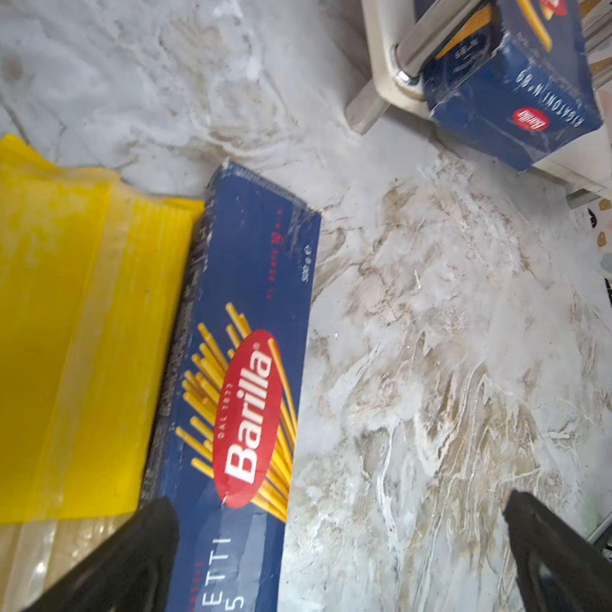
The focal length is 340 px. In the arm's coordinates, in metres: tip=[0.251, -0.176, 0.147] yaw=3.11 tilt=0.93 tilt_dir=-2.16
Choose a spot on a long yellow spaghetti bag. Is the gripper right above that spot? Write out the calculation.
Long yellow spaghetti bag: pixel (29, 438)
Going straight down, the gripper lands at: (231, 474)
Error right in the image ≈ -0.082 m
Error up in the image ≈ 0.018 m
Image right, in the arm's axes = (cos(yaw), sin(yaw)) = (cos(3.11), sin(3.11)) = (-1.000, 0.032)
Image up, in the arm's axes = (-sin(yaw), cos(yaw)) = (-0.032, -1.000)
Move = error right * image right + error up * image up = -0.082 * (-1.000, 0.032) + 0.018 * (-0.032, -1.000) = (0.081, -0.021) m
New position = tip + move = (0.251, -0.176) + (0.081, -0.021) = (0.332, -0.197) m
Distance to move = sqrt(0.081^2 + (-0.021)^2) = 0.084 m
Lined up (within 0.02 m)? 0.084 >= 0.02, so no
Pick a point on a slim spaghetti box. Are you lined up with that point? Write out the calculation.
Slim spaghetti box: pixel (219, 466)
Going straight down, the gripper lands at: (231, 474)
Error right in the image ≈ -0.006 m
Error up in the image ≈ 0.004 m
Image right, in the arm's axes = (cos(yaw), sin(yaw)) = (cos(3.11), sin(3.11)) = (-1.000, 0.032)
Image up, in the arm's axes = (-sin(yaw), cos(yaw)) = (-0.032, -1.000)
Move = error right * image right + error up * image up = -0.006 * (-1.000, 0.032) + 0.004 * (-0.032, -1.000) = (0.006, -0.004) m
New position = tip + move = (0.251, -0.176) + (0.006, -0.004) = (0.257, -0.180) m
Distance to move = sqrt(0.006^2 + (-0.004)^2) = 0.007 m
Lined up (within 0.02 m)? 0.007 < 0.02, so yes
